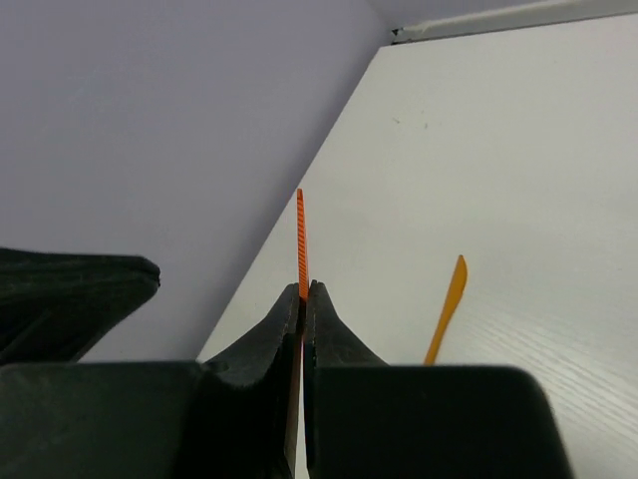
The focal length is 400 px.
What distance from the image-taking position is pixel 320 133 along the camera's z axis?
63.5cm

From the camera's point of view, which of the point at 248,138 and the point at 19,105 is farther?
the point at 248,138

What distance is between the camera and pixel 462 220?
15.21 inches

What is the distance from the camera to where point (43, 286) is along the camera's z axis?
0.142 m

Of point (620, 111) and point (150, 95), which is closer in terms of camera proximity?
point (620, 111)

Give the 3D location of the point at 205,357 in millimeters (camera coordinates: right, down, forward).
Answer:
(-171, 172, 584)

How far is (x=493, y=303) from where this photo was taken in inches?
12.98

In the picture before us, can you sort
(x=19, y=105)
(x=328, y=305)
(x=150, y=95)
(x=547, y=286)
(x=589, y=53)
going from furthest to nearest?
(x=150, y=95), (x=19, y=105), (x=589, y=53), (x=547, y=286), (x=328, y=305)

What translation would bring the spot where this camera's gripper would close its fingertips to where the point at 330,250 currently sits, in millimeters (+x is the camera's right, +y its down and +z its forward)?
(17, -8, 348)

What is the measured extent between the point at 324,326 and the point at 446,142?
15.51 inches

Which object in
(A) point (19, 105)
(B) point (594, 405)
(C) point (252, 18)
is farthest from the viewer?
(C) point (252, 18)

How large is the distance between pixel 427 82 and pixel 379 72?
0.365 feet

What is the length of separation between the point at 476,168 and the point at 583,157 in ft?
0.314

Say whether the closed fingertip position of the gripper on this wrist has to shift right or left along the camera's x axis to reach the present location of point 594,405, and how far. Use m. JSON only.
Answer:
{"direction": "right", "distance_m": 0.185}

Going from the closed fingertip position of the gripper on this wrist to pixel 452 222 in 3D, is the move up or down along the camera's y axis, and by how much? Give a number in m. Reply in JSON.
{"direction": "up", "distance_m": 0.039}

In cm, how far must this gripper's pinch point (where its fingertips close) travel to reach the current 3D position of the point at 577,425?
22.9

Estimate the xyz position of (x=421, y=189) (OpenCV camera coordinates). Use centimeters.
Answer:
(11.1, -5.9, 43.9)

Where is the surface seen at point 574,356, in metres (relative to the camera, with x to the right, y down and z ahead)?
(0.179, 0.081, 0.275)

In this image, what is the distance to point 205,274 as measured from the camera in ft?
1.957

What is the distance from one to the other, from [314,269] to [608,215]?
0.312 meters

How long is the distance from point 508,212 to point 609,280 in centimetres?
10.1

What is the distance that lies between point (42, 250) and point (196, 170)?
0.690 ft

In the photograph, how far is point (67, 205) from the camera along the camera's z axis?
1.538 ft

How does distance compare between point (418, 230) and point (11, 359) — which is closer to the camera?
point (11, 359)

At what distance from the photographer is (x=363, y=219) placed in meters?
0.481

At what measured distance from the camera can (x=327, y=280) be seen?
0.478 m

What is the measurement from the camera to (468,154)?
41.5 cm
